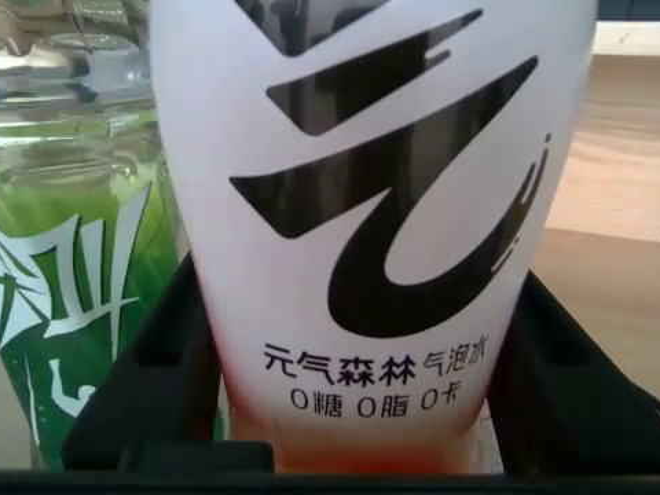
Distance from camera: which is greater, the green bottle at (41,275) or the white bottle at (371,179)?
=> green bottle
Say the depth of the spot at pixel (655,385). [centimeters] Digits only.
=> 26.0
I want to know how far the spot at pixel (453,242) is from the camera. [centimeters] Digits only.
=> 6.3
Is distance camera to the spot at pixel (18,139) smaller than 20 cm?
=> yes
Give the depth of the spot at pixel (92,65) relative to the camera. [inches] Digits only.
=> 3.6
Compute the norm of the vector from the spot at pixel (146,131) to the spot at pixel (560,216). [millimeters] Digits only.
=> 413
